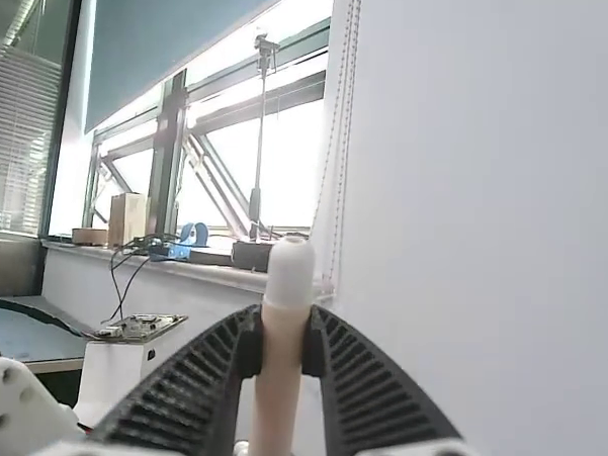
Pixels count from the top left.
Relative to the camera, point (509, 223) sits at a depth of 49.9cm.
Between point (338, 312) and point (198, 72), the distance is 122.3cm.
The real-world distance between point (607, 409) and point (383, 259) is approximately 30.0cm.
Along the camera's viewing axis, point (383, 259) is 62.3cm out.
Point (607, 409) lies at roughly 39.7cm from the camera.
